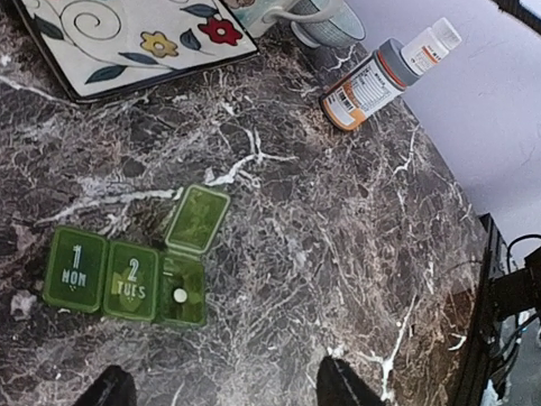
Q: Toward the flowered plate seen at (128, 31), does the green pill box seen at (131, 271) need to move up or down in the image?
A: up
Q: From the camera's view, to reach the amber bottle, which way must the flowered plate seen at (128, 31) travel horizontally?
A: right
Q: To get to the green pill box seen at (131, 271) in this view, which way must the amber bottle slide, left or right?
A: left
